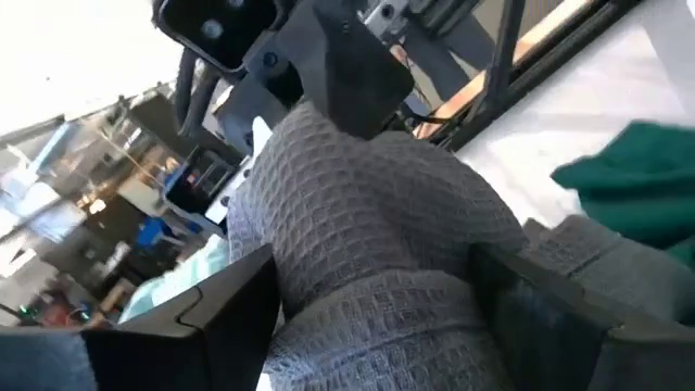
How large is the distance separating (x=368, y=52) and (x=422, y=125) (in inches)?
18.00

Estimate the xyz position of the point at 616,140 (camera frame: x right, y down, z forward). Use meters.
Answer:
(0.235, -0.051, 0.307)

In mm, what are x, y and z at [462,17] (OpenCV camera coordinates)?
(54, -87, 168)

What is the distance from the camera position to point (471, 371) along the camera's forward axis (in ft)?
0.243

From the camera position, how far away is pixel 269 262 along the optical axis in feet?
0.293

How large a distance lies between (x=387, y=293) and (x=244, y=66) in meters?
0.137

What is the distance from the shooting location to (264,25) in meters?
0.169

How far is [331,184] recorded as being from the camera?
92 mm

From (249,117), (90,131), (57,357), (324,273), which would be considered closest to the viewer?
(57,357)

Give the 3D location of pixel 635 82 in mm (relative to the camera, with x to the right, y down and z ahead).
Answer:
(290, -118, 353)

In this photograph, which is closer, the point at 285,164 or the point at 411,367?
the point at 411,367

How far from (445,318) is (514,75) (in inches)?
20.43

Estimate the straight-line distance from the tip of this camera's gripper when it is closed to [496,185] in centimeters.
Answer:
33.0

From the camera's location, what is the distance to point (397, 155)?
0.102 meters

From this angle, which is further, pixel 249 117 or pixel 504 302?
pixel 249 117

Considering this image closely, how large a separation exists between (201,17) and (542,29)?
565mm

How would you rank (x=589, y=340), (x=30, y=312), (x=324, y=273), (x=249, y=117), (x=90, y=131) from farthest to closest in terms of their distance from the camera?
(x=90, y=131), (x=30, y=312), (x=249, y=117), (x=324, y=273), (x=589, y=340)

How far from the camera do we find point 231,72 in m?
0.173

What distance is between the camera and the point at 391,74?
14.8cm

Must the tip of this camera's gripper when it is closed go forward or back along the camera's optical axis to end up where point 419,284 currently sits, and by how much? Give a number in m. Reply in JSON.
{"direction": "back", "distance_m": 0.030}

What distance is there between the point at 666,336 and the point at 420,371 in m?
0.041

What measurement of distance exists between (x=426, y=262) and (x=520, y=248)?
1.33 inches

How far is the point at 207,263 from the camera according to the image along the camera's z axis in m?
0.327

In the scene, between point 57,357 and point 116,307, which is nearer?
point 57,357

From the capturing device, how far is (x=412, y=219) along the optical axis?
94 mm

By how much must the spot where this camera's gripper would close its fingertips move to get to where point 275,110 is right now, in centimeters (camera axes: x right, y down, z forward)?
(-4.1, -5.6, 3.6)

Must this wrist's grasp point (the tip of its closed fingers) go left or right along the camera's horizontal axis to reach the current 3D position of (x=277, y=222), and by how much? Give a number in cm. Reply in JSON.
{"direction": "left", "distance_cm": 3.0}
